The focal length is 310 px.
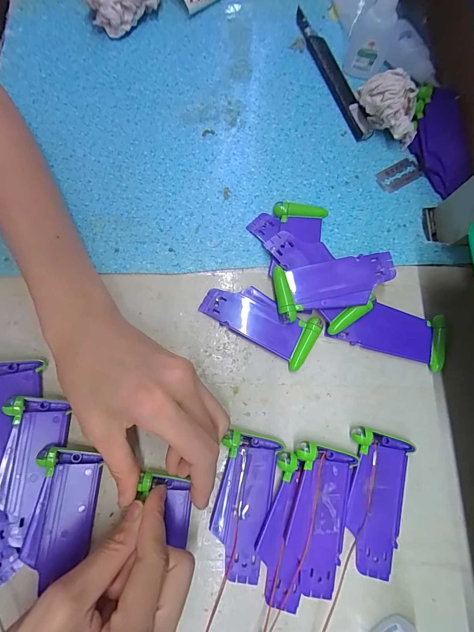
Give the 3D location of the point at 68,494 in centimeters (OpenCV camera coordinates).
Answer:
(-11.2, 11.9, 20.7)

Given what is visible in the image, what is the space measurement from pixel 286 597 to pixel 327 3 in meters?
0.522

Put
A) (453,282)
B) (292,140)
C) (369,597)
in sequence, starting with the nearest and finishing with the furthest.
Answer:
(369,597)
(453,282)
(292,140)

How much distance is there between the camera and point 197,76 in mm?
296

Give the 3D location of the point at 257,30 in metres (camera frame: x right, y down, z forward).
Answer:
(0.021, -0.289, 0.312)

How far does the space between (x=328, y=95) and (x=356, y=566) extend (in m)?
0.384

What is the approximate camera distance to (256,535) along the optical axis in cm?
20.8

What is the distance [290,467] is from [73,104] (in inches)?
14.18

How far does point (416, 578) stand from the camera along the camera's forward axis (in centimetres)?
21.0

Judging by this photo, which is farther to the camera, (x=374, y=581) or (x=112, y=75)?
(x=112, y=75)

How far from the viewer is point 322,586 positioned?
201mm

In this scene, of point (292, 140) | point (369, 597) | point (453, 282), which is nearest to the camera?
point (369, 597)

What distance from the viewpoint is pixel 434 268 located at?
0.855ft

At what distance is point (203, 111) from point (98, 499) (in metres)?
0.331

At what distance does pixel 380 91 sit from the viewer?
0.260 meters

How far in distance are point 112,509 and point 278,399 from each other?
5.39 inches

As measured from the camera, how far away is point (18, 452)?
208 mm

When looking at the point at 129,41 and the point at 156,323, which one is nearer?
the point at 156,323

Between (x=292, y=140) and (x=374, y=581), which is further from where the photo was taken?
(x=292, y=140)

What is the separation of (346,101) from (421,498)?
13.17 inches

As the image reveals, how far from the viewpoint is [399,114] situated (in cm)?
26.3

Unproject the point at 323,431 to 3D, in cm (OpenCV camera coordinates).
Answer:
(6.3, 8.5, 22.9)

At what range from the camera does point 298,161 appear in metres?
0.280
